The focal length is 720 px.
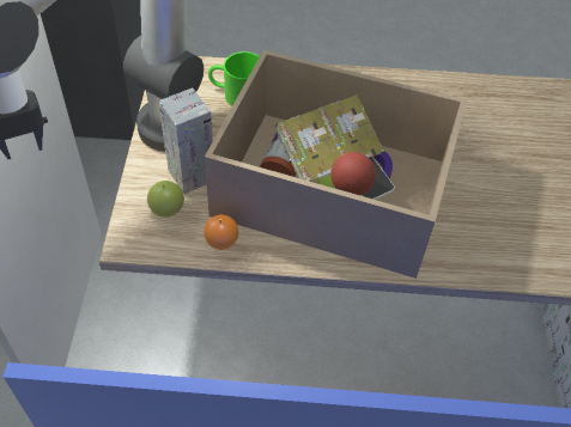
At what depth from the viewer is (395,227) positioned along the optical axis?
47.53 inches

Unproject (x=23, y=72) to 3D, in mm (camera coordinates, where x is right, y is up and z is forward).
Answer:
(-562, 303, 1514)

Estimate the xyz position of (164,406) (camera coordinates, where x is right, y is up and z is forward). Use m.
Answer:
(-0.159, -0.253, 0.950)

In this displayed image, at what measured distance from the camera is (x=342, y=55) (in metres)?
2.817

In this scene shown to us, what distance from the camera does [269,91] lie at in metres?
1.472

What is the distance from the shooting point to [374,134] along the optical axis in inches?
53.19

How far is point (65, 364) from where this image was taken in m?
1.985

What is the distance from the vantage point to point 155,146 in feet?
4.754

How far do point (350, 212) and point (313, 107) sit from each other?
335 mm

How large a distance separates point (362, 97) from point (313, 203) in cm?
29.0

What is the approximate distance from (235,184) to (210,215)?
12.7 centimetres

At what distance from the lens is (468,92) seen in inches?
62.87

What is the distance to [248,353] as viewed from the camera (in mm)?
2032

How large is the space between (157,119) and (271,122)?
0.797 ft

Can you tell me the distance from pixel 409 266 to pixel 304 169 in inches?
9.92

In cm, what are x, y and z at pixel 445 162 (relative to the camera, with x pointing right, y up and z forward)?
(27.5, 8.9, 124.2)

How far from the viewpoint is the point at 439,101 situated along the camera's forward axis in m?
1.347
